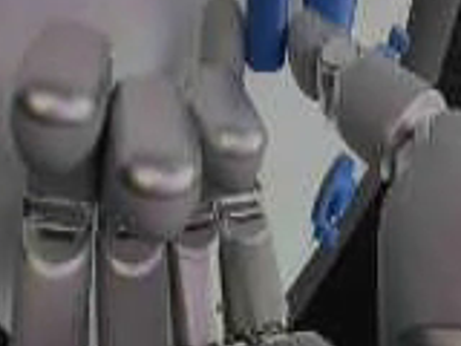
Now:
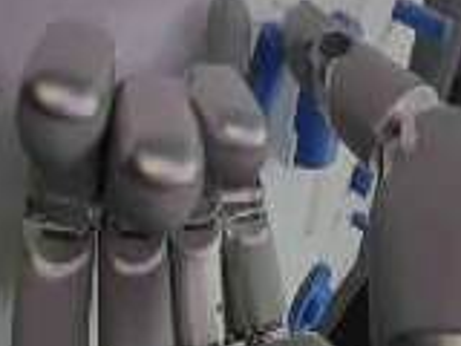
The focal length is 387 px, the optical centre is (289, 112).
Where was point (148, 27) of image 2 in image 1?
out of view
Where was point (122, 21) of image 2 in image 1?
out of view
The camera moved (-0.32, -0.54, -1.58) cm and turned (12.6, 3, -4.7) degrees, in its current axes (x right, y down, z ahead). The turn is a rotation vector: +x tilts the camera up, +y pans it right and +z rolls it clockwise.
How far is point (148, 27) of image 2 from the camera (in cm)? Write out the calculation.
Same point in image 1: out of view, so can't triangulate
Depth by eye ≈ 12.0 cm
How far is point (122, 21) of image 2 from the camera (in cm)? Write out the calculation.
Same point in image 1: out of view, so can't triangulate
Depth by eye ≈ 11.0 cm
